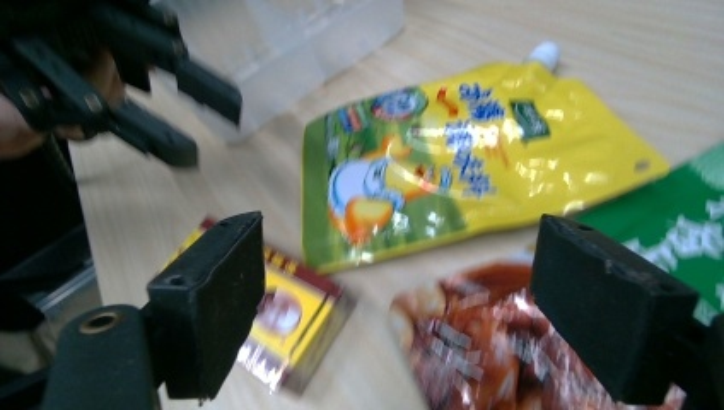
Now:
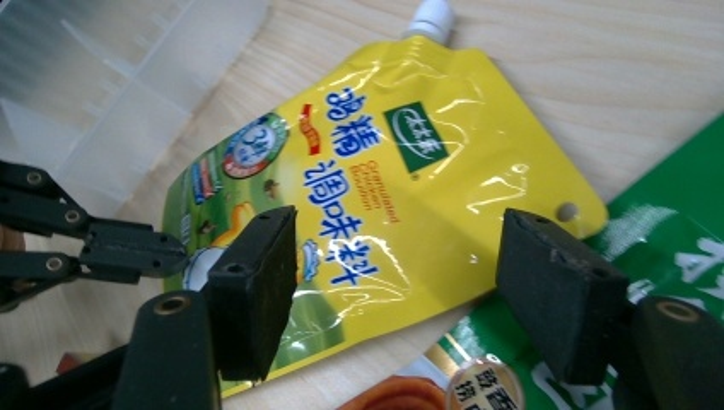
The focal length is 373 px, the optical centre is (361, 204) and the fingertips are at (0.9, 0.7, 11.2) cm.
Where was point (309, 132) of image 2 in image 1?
[448, 102]
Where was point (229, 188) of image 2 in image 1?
[378, 125]
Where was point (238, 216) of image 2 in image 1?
[386, 142]
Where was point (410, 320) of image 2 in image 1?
[521, 221]
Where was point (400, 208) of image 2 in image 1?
[513, 157]
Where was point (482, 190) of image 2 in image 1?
[578, 154]
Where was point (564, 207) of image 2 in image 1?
[639, 166]
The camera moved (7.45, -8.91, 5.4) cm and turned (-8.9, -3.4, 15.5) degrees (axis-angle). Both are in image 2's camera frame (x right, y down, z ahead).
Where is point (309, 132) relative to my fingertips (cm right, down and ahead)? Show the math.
Match in image 1: (448, 102)
Lens distortion: small
Without the rotation = (448, 102) rotated by (8.9, 3.4, -15.5) degrees = (437, 10)
Shift in x = 437 - 309 = 128 px
Pixels from centre = 437 - 361 = 76 px
Depth = (focal length * move right - pixels from centre * move ahead) / shift = (373 * 7.45 - 76 * 5.4) / 128 = (2778.85 - 410.4) / 128 = 2368.45 / 128 = 18.5 cm
Right of the camera = (x - centre x) * depth / focal length = (309 - 361) * 18.5 / 373 = -2.6 cm
Down from the camera = (y - centre y) * depth / focal length = (132 - 204) * 18.5 / 373 = -3.6 cm
Offset = (right, down, depth) - fingertips = (-2.6, -3.6, 18.5) - (0.9, 0.7, 11.2) = (-3.5, -4.3, 7.3) cm
If I closed now, would that point be between the fingertips? no
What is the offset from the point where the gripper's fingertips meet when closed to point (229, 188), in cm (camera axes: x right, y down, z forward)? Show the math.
Match in image 1: (378, 125)
Lens distortion: small
Without the rotation = (378, 125) rotated by (8.9, 3.4, -15.5) degrees = (370, 57)
Shift in x = 370 - 229 = 141 px
Pixels from centre = 370 - 361 = 9 px
Depth = (focal length * move right - pixels from centre * move ahead) / shift = (373 * 7.45 - 9 * 5.4) / 141 = (2778.85 - 48.6) / 141 = 2730.25 / 141 = 19.4 cm
Right of the camera = (x - centre x) * depth / focal length = (229 - 361) * 19.4 / 373 = -6.9 cm
Down from the camera = (y - centre y) * depth / focal length = (188 - 204) * 19.4 / 373 = -0.8 cm
Offset = (right, down, depth) - fingertips = (-6.9, -0.8, 19.4) - (0.9, 0.7, 11.2) = (-7.8, -1.5, 8.2) cm
If I closed now, would that point be between the fingertips? no
